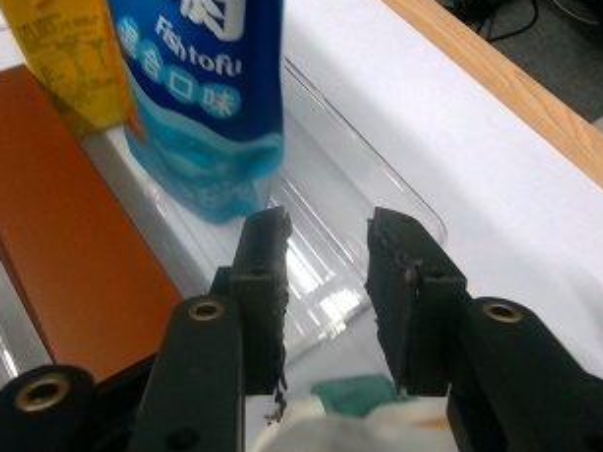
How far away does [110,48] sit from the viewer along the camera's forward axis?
218mm

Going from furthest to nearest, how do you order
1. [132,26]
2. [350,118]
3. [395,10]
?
[395,10]
[350,118]
[132,26]

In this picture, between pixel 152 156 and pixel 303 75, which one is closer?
pixel 152 156

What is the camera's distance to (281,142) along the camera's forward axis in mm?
178

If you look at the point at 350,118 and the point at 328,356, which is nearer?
the point at 328,356

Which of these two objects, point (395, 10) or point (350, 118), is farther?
point (395, 10)

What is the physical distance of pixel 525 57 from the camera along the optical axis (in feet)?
4.612

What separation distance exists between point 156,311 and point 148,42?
0.098 metres

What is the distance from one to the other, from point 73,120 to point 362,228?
0.589 ft

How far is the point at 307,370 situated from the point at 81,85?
19.2cm

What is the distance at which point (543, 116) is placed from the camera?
36.3 centimetres

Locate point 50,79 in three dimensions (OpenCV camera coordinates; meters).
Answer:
(-0.128, -0.075, 0.211)

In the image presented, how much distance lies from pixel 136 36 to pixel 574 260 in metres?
0.274

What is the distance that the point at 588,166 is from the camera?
1.120 ft

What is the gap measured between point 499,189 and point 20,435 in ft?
0.975

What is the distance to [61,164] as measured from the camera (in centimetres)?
18.0

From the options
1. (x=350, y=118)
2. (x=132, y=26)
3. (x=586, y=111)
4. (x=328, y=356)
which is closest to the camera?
(x=132, y=26)

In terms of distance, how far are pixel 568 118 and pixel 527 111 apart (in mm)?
36

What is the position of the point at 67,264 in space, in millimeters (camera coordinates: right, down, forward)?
(-89, 15, 159)

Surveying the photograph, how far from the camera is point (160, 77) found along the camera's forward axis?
15.8 cm

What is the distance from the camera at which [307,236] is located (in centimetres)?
25.1

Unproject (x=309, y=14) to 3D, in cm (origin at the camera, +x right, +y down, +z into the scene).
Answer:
(0.6, -17.5, 35.3)

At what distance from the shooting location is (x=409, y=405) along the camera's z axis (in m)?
0.194
